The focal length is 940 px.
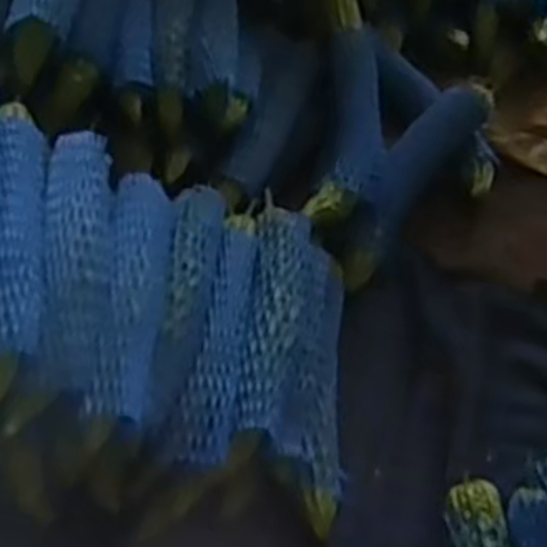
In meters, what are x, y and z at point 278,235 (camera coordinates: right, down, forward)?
(0.005, -0.036, 0.889)

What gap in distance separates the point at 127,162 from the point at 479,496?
45.2cm

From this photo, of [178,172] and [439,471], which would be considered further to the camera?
[178,172]

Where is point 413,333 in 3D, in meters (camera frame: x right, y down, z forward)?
(0.139, 0.060, 0.939)

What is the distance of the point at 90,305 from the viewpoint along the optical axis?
2.373ft

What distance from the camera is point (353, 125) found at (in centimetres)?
105.9

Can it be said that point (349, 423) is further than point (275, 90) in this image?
No

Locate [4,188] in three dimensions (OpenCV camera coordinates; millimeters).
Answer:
(-214, -68, 743)

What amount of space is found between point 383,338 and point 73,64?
1.315ft

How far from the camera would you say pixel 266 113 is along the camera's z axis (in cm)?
104.7

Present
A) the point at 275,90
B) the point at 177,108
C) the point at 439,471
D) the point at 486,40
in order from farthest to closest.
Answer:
the point at 486,40 > the point at 275,90 > the point at 177,108 > the point at 439,471

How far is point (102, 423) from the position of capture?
705 millimetres

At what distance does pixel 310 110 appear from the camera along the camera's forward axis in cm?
106.5

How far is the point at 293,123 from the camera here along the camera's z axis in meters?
1.058

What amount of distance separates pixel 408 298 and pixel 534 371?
0.470 ft

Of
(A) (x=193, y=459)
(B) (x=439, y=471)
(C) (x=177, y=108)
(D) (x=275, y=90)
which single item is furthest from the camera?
(D) (x=275, y=90)

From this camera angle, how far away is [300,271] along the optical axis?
864 millimetres

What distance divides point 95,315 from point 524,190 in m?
0.571

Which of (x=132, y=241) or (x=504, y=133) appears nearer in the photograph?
(x=132, y=241)

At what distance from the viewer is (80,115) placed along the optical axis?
88.1 cm

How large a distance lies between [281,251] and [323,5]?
16.32 inches

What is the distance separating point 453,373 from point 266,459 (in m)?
0.217

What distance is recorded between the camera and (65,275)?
0.727m
